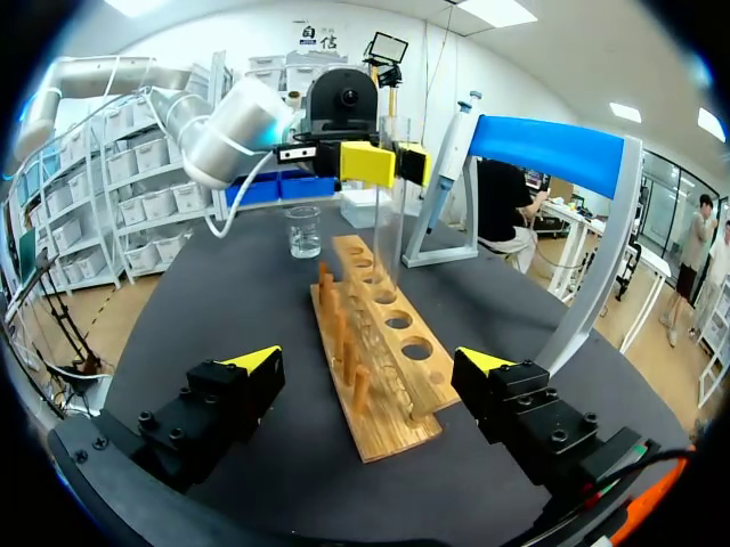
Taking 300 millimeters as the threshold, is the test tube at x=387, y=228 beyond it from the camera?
no
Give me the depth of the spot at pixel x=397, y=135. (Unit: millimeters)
139 millimeters
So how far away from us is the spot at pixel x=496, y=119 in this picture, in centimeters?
24.8 centimeters
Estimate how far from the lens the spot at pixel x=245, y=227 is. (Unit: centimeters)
57.6 centimeters
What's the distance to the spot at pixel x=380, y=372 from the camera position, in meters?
0.211 meters
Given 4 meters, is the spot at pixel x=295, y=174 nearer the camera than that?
yes
